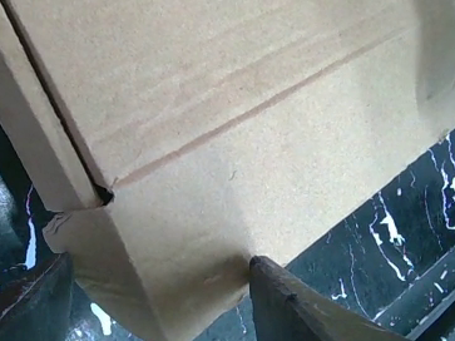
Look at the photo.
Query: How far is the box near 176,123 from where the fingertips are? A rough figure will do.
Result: 2 inches.
